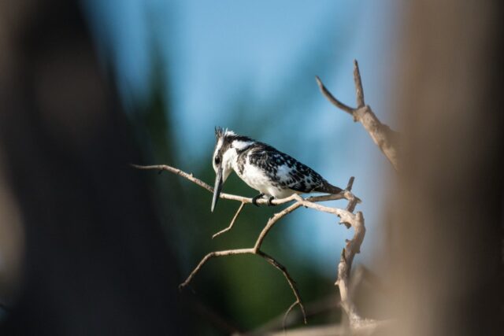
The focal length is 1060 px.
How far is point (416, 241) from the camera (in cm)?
126.3
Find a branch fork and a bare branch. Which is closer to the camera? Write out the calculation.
Branch fork: pixel (368, 119), depth ~ 166.9 cm
Bare branch: pixel (242, 198), depth ~ 189.9 cm
Depths: 166.9 < 189.9
Answer: branch fork
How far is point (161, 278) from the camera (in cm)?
143.5
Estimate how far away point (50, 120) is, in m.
1.412
